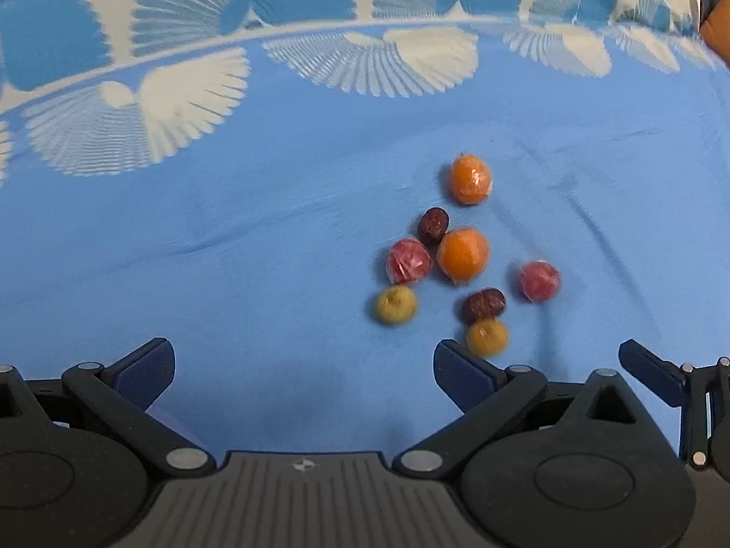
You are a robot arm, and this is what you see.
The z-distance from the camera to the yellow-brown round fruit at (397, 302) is 9.8 in.
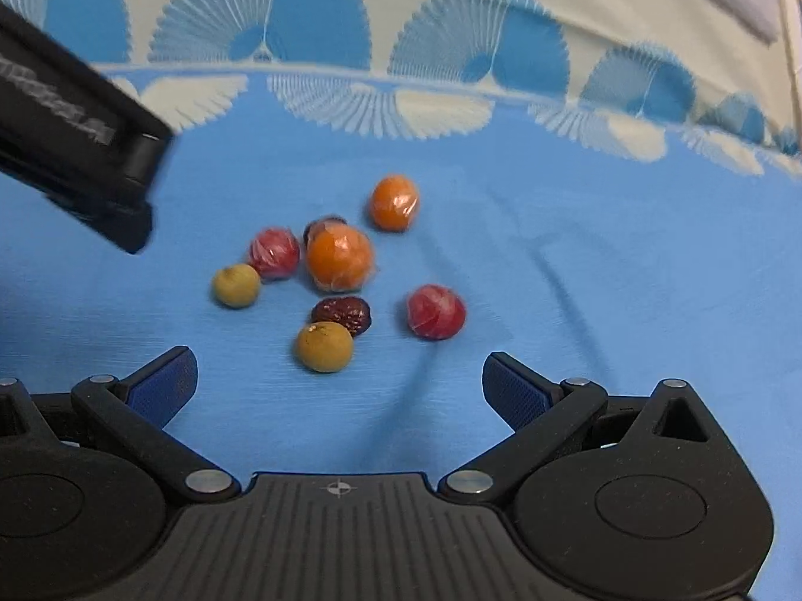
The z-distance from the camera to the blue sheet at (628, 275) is 11.2 in.
